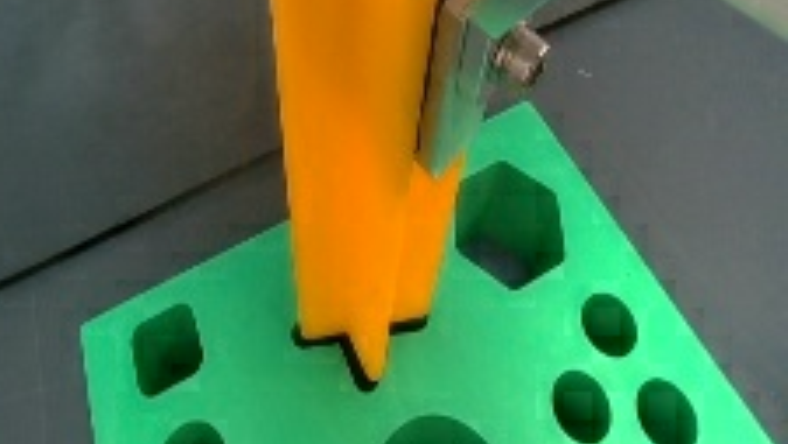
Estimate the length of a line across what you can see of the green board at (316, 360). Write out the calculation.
Physical size ≈ 24.8 cm
Endpoints: (85, 360), (709, 360)
Size in the image = 709 - 85 = 624 px
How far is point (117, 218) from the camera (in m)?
0.306
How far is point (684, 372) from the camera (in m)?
0.211
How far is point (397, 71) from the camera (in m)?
0.132
